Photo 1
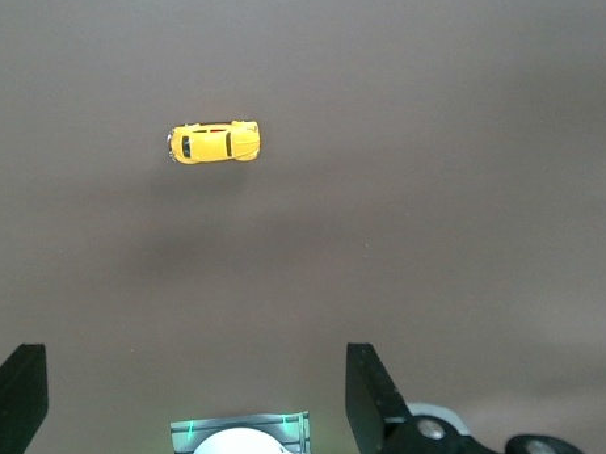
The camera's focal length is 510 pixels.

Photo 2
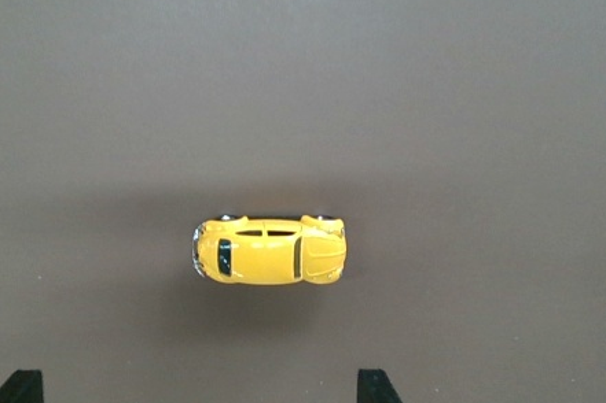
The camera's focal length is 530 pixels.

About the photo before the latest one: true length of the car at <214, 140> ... 10.8 cm.
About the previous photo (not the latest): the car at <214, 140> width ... 4.5 cm.
